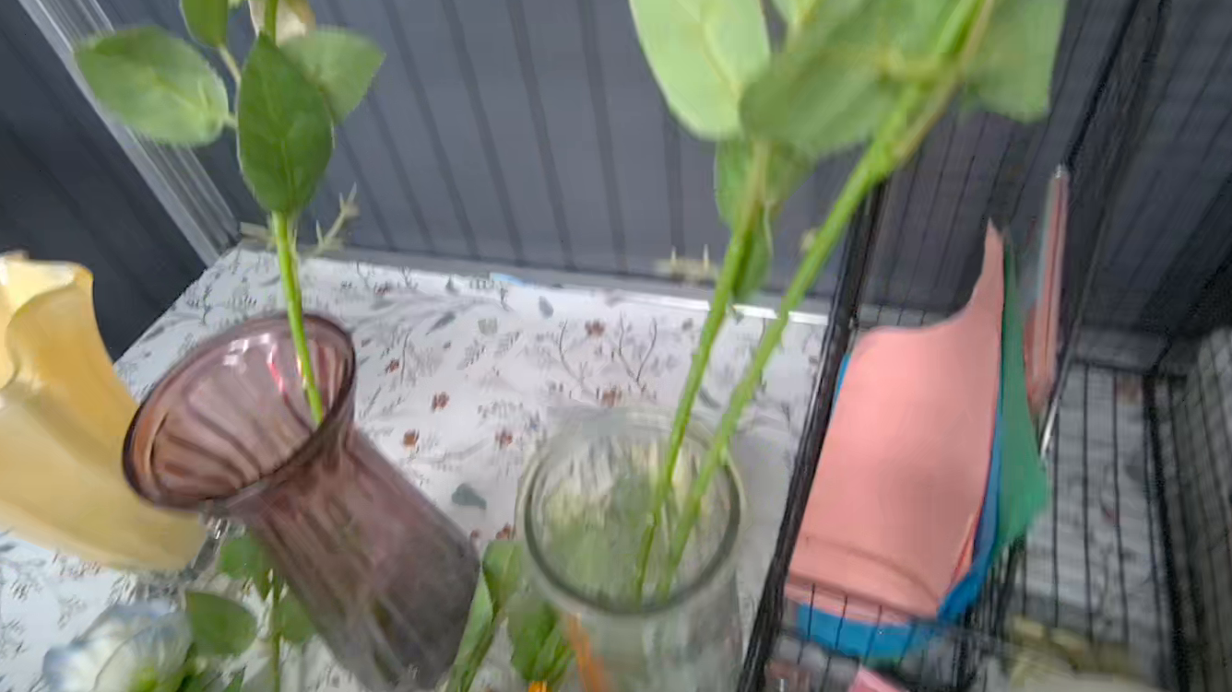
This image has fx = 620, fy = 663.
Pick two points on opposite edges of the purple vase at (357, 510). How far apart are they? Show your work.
Actual size ≈ 19.5 cm
Edge pixels: (182, 361), (468, 605)
Size in pixels = sqrt((468 - 182)^2 + (605 - 361)^2) = 376 px
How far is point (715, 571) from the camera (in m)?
0.19
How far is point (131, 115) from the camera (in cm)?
21.7
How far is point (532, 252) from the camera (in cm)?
62.4
